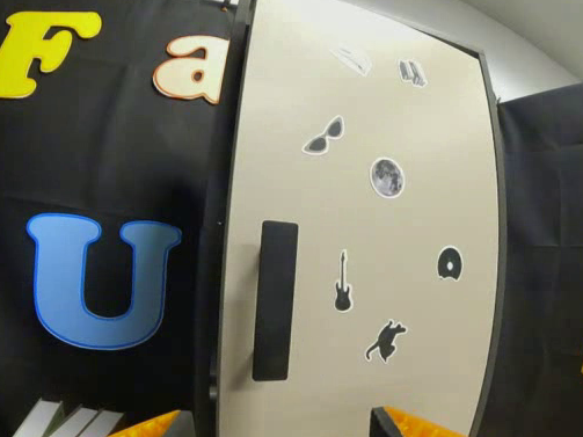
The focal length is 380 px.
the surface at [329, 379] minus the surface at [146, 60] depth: -44.9 cm
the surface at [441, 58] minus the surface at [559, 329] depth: -43.7 cm
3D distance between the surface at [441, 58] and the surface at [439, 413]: 56.0 cm
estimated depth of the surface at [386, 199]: 40.3 cm
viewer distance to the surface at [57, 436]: 33.6 cm
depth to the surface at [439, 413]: 38.2 cm
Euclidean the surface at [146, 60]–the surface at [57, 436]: 90.1 cm
